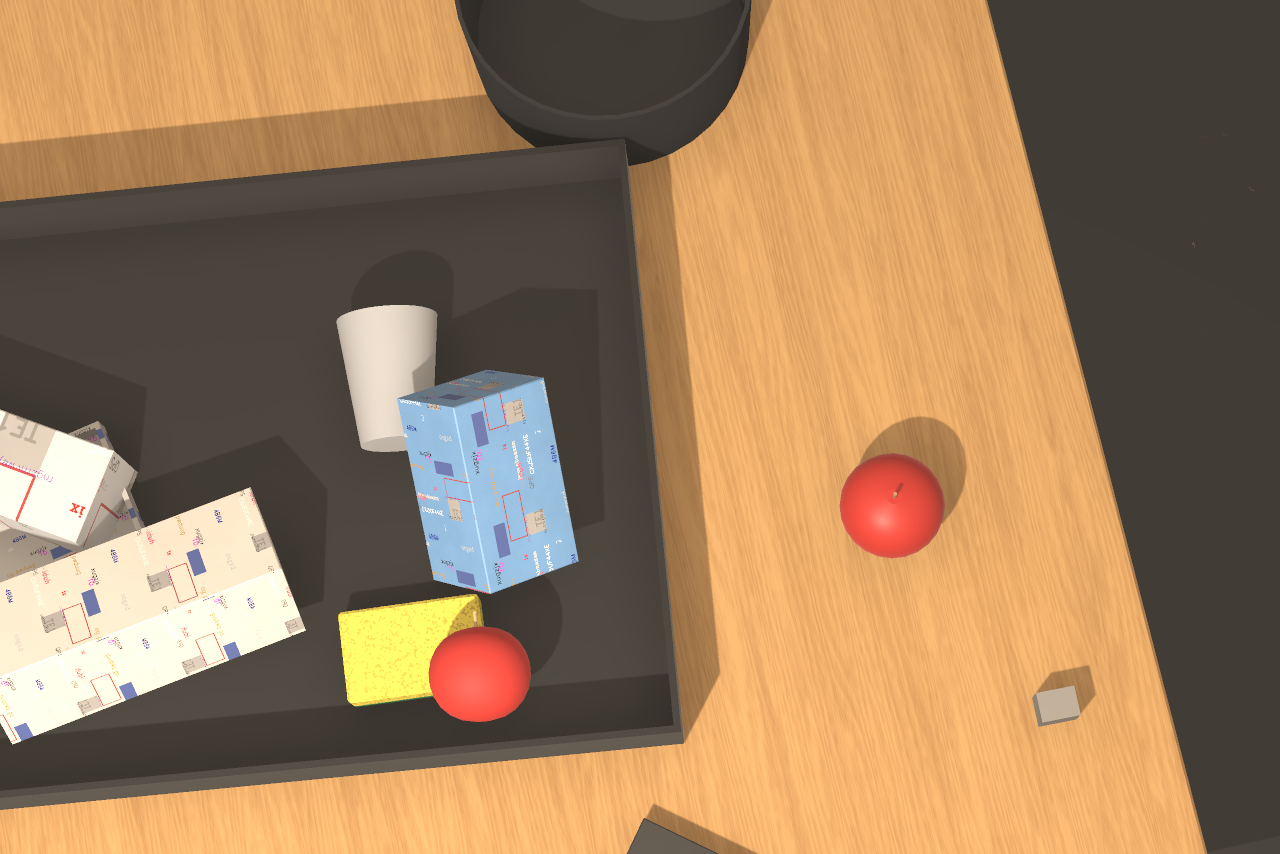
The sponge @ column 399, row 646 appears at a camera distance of 1.90 meters.
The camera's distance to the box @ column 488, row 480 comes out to 1.83 meters.
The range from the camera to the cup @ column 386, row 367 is 1.90 meters.
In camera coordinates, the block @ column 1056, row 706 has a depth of 1.88 meters.
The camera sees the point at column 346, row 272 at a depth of 1.98 meters.
